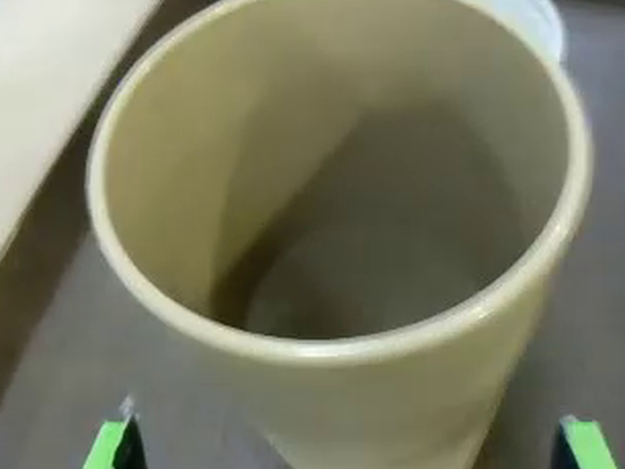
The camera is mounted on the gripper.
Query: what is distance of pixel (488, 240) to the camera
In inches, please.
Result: The camera is separated from pixel (488, 240) by 7.4 inches.
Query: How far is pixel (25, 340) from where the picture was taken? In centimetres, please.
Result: Pixel (25, 340) is at a depth of 30.2 centimetres.
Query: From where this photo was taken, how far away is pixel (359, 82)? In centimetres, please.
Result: The range from the camera to pixel (359, 82) is 17.3 centimetres.
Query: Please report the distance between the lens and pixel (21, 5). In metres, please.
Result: The range from the camera to pixel (21, 5) is 0.461 metres.
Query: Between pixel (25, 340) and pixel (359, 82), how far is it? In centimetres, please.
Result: The segment joining pixel (359, 82) and pixel (25, 340) has a length of 20.3 centimetres.
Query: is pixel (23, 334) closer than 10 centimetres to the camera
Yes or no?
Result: no
